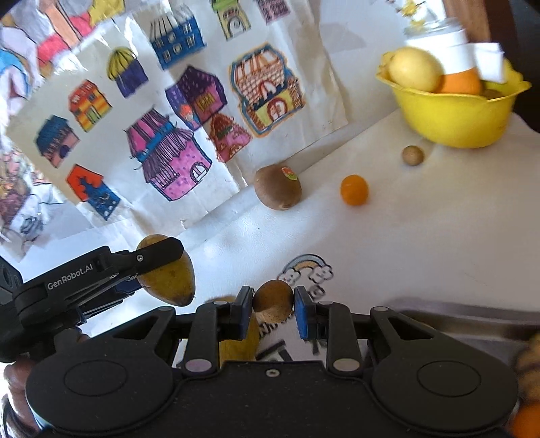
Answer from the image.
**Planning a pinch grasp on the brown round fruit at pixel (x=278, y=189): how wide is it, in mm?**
about 55 mm

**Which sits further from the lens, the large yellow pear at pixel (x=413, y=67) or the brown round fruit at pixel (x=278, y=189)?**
the brown round fruit

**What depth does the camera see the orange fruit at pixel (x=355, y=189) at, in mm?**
about 264 mm

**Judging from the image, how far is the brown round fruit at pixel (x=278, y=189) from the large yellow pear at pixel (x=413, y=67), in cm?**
about 21.1 cm

